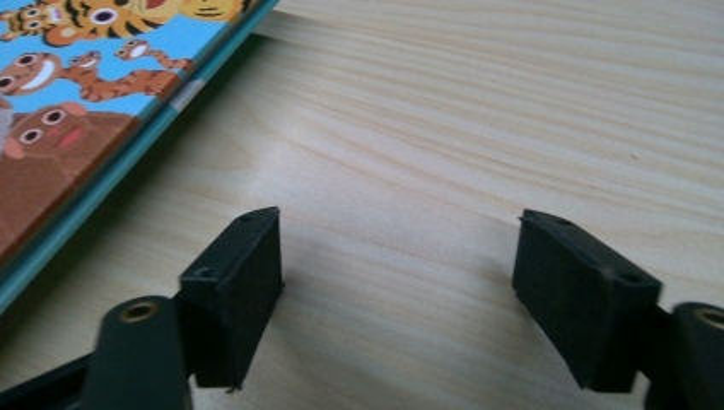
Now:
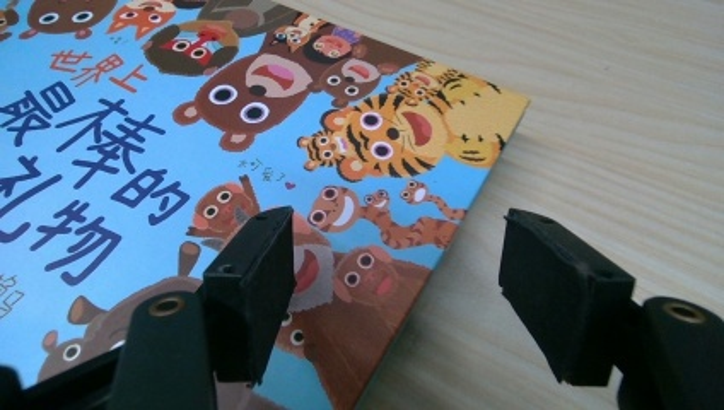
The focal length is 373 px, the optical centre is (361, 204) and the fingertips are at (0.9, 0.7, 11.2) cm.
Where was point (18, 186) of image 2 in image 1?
out of view
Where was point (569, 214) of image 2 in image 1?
[352, 82]
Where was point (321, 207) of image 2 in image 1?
[11, 73]
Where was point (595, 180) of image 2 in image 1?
[382, 50]
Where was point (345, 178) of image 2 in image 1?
[50, 44]
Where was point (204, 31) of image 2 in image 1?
out of view
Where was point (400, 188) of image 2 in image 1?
[116, 48]
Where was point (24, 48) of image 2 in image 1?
out of view
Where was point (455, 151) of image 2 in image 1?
[190, 9]
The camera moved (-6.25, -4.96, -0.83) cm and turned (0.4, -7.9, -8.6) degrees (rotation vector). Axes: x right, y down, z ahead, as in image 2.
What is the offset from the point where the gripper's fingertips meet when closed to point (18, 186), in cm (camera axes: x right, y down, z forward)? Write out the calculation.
Same point in image 1: out of view, so can't triangulate
Depth ≈ 12.9 cm
Right of the camera = (x - centre x) × depth / focal length = (18 - 361) × 12.9 / 373 = -11.9 cm
Down from the camera = (y - centre y) × depth / focal length = (186 - 204) × 12.9 / 373 = -0.6 cm
From the fingertips = (right, down, depth) - fingertips = (-11.9, -0.6, 12.9) - (0.9, 0.7, 11.2) = (-12.8, -1.3, 1.7) cm
If I closed now, would that point be between the fingertips? no
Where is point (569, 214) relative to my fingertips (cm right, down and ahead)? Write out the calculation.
Same point in image 1: (352, 82)
Lens distortion: small
Without the rotation = (352, 82) rotated by (-0.4, 7.9, 8.6) degrees = (422, 88)
Disparity in x = 422 - 569 = -147 px
Pixels from centre = 422 - 361 = 61 px
Depth = (focal length × move right - pixels from centre × move ahead) / disparity = (373 × (-6.25) - 61 × (-0.83)) / (-147) = (-2331.25 - (-50.63)) / (-147) = -2280.62 / (-147) = 15.5 cm
Right of the camera = (x - centre x) × depth / focal length = (569 - 361) × 15.5 / 373 = 8.6 cm
Down from the camera = (y - centre y) × depth / focal length = (214 - 204) × 15.5 / 373 = 0.4 cm
From the fingertips = (right, down, depth) - fingertips = (8.6, 0.4, 15.5) - (0.9, 0.7, 11.2) = (7.7, -0.3, 4.3) cm
If I closed now, would that point be between the fingertips? no
